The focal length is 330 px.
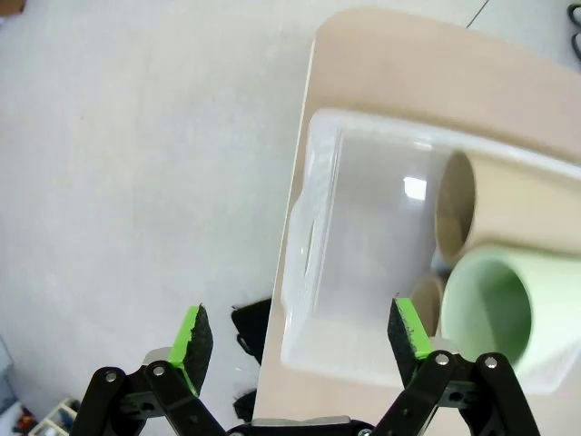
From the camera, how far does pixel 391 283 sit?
305 mm

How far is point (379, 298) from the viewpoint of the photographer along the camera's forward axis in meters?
0.313

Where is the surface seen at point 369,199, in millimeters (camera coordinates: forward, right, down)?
(286, 71, -21)

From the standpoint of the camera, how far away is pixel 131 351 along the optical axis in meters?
1.745

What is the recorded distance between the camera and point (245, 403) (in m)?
1.632

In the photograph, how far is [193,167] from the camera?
4.183 feet

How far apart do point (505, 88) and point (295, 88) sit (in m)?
0.957

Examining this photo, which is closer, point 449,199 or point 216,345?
point 449,199

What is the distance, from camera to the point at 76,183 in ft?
4.730

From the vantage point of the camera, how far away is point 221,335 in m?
1.515

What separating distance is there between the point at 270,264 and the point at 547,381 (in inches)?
44.00

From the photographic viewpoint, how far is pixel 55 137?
4.587 feet

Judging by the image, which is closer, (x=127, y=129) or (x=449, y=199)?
(x=449, y=199)

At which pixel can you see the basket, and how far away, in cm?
(314, 244), 31.1 cm

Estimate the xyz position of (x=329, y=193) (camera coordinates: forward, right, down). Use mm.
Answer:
(293, 35, -26)

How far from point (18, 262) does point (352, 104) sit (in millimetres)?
2613

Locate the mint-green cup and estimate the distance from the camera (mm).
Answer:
(491, 303), 202 mm

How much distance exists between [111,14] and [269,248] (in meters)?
1.297

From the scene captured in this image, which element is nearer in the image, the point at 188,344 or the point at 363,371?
the point at 188,344
